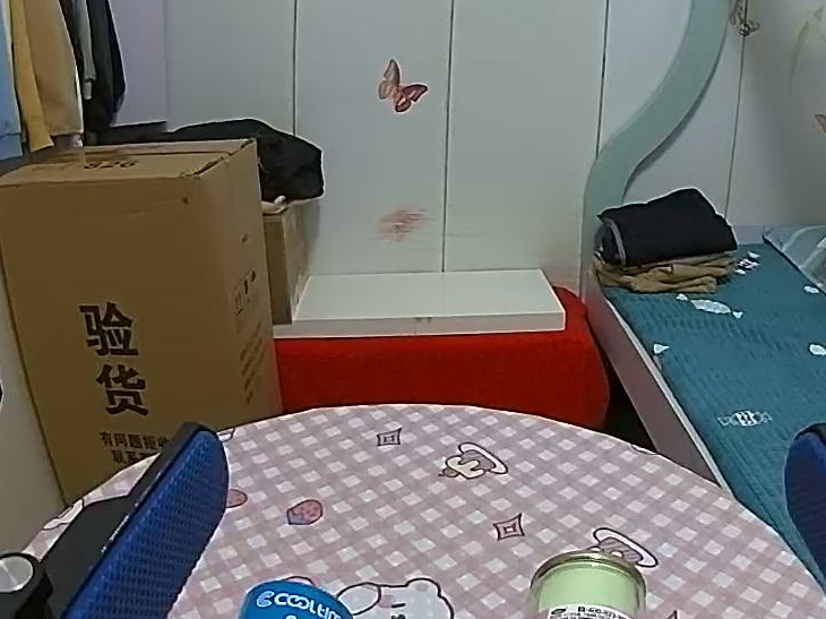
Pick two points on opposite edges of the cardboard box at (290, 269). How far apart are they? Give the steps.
True span ≈ 26.7 cm
Edges: (290, 204), (290, 320)
Apparent span = 320 - 204 = 116 px
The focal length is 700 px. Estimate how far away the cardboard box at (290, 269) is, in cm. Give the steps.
Depth = focal length * true span / apparent span = 700 * 26.7 / 116 = 161.1 cm
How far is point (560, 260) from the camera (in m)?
1.91
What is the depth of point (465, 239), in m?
1.86
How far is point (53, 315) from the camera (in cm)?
104.8
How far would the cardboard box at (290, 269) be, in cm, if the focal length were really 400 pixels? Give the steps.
Depth = focal length * true span / apparent span = 400 * 26.7 / 116 = 92.1 cm
